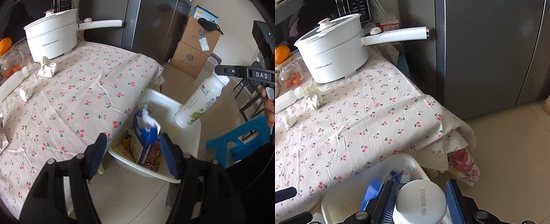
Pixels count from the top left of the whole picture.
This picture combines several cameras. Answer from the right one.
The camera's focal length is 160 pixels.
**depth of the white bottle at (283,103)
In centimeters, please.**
I'd say 43.6 centimeters.

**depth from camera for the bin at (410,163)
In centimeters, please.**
It's about 31.9 centimeters away.

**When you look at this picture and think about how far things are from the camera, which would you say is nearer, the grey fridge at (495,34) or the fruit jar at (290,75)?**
The nearer one is the grey fridge.

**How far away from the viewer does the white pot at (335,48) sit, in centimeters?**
Close to 41.1 centimeters.

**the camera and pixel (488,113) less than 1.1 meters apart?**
Yes

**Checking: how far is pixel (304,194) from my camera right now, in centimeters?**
Somewhere near 22.9 centimeters.

